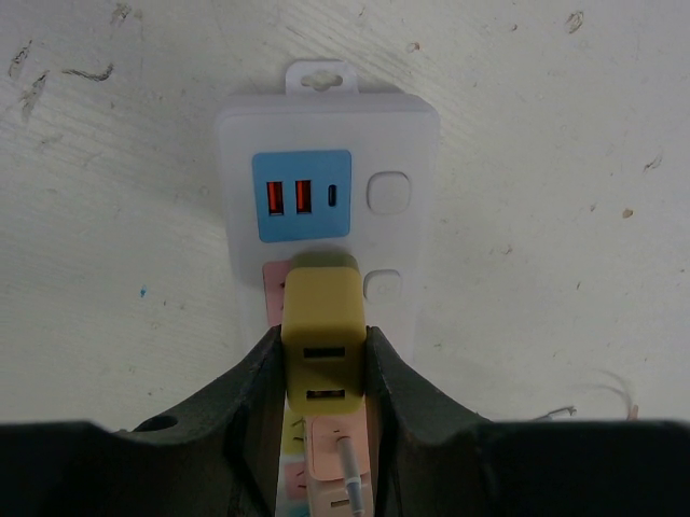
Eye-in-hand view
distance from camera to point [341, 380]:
134 millimetres
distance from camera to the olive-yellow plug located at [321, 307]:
134 millimetres
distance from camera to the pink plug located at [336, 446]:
175 millimetres
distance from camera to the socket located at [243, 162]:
135 millimetres
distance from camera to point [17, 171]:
154 millimetres
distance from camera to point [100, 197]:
165 millimetres
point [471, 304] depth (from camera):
234 millimetres
